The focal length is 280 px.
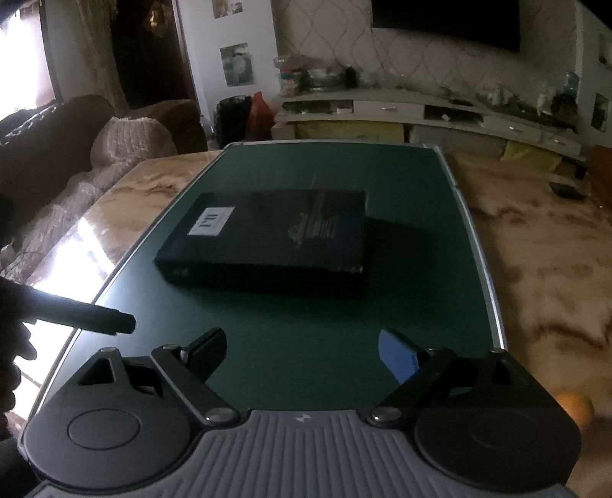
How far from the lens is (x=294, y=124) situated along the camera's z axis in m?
1.789

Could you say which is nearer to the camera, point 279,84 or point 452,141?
point 452,141

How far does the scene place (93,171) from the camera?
111.3cm

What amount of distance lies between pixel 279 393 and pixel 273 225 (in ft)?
0.667

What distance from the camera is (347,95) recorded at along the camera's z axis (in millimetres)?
1605

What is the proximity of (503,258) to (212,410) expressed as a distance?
0.445m

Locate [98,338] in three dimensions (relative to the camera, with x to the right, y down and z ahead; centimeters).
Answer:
(-28.4, 10.4, 30.8)

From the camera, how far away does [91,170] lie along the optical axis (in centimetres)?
121.4

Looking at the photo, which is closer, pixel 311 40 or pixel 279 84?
pixel 311 40

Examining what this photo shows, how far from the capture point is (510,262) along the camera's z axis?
351mm

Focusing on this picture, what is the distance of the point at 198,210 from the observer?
1.345 ft

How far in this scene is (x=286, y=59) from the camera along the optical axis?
1.568 m

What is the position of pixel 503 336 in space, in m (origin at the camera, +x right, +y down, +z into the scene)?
(0.220, 0.081, 0.254)

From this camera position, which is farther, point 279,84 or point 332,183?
point 279,84

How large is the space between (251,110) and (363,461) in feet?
7.093

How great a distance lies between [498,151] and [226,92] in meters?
2.072

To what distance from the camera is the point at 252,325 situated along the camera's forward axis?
0.312 metres

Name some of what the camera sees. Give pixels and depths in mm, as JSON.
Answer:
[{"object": "dark book", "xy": [268, 241], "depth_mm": 339}, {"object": "mat", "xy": [306, 367], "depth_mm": 270}, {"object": "white label", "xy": [211, 225], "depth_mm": 376}, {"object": "glossy marble bench", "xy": [536, 249], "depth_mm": 364}]
